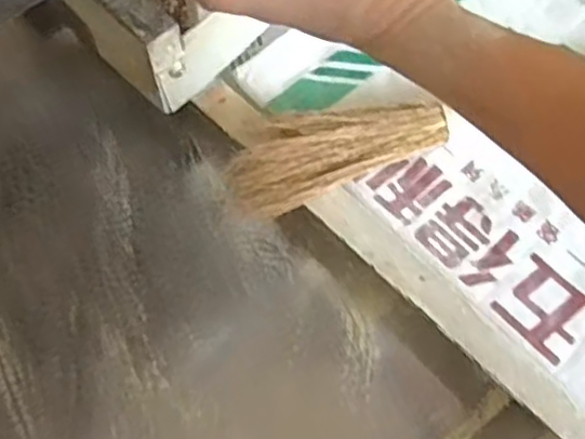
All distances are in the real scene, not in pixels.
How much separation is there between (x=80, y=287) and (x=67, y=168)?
0.384 ft

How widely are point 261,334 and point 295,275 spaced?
0.060 metres

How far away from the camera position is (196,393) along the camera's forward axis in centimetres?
61.2

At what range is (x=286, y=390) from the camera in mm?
611

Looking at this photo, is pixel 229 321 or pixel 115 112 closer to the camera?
pixel 229 321

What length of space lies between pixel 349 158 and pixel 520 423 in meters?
0.252

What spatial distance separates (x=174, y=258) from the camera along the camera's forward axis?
663 mm

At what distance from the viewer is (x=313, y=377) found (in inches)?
24.18

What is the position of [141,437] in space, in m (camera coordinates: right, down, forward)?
(-0.117, 0.168, 0.601)

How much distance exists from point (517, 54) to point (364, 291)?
356 mm

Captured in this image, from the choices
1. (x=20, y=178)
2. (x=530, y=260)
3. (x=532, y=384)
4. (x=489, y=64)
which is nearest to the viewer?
(x=489, y=64)

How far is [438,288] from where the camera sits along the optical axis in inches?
23.00

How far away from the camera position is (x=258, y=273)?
2.146 ft

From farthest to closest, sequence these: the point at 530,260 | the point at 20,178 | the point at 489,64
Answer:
1. the point at 20,178
2. the point at 530,260
3. the point at 489,64

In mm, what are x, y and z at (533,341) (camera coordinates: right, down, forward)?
(191, 95, 581)

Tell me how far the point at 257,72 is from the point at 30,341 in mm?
301

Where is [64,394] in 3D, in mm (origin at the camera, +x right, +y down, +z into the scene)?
(-181, 137, 614)

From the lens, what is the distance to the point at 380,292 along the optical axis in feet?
2.116

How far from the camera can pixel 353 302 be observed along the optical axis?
2.104ft

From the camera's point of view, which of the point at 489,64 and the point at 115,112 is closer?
the point at 489,64

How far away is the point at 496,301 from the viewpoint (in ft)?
1.966

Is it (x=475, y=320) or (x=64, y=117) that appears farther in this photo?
(x=64, y=117)

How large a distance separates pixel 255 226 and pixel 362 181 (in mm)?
110
